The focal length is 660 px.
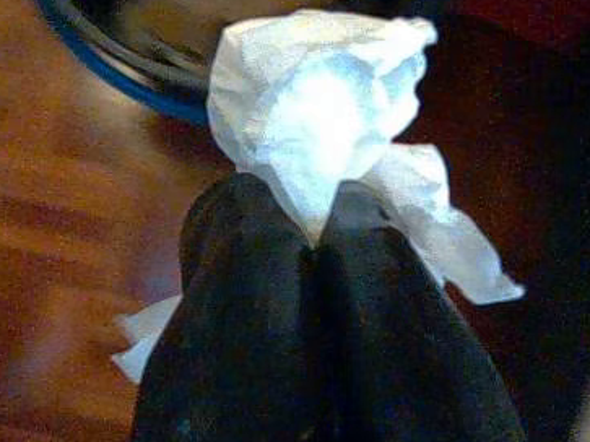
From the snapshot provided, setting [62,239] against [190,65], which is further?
[62,239]

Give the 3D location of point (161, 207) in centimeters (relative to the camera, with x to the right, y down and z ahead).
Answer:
(-13.4, -1.4, 65.1)

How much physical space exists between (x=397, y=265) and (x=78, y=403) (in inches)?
25.21

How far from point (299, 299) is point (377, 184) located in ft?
0.114

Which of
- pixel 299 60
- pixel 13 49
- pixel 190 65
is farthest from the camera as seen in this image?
pixel 13 49

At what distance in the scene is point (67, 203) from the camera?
642mm

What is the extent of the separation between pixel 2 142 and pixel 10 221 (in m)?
0.080

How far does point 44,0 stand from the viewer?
421mm

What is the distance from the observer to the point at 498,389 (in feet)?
0.211

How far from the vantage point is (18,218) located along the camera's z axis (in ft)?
2.094

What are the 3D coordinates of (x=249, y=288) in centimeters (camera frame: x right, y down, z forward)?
(-0.5, 0.7, 6.4)

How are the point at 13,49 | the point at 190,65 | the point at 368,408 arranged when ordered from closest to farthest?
the point at 368,408
the point at 190,65
the point at 13,49

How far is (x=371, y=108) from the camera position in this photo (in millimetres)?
93

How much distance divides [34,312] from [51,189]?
0.122 meters

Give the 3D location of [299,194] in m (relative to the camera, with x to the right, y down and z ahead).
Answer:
(0.001, -0.003, 0.085)

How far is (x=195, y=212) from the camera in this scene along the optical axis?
8.7 centimetres

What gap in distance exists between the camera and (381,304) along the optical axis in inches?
2.58

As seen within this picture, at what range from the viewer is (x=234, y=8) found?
0.452 metres

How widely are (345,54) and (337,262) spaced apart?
3.3 cm

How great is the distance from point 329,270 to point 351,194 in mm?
17

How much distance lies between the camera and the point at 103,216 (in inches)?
25.42

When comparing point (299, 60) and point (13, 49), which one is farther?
point (13, 49)

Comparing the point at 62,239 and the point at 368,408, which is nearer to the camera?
the point at 368,408
